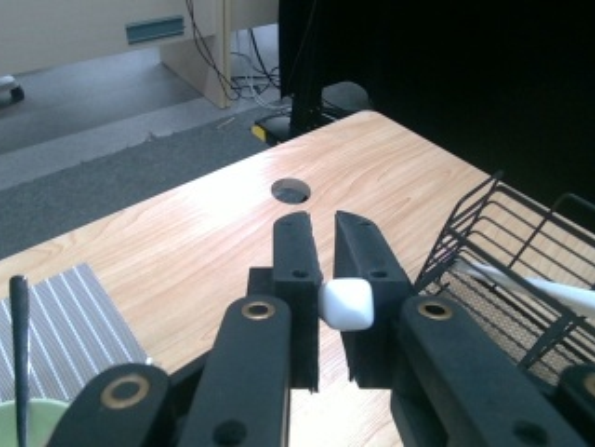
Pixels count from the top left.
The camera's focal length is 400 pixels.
1. Now determine: the surface at (x=575, y=379) or the dark utensil near (x=19, y=343), which is farther from the camera?
the dark utensil near (x=19, y=343)
2. Now determine: the surface at (x=315, y=146) or the surface at (x=307, y=56), which is farther from the camera?
the surface at (x=307, y=56)
3. Now determine: the surface at (x=283, y=349) or the surface at (x=90, y=110), which is farther from the camera?
the surface at (x=90, y=110)
4. how far away is the surface at (x=246, y=123) from the camera in this shot
(Unit: millimetres)
roughly 1712 millimeters
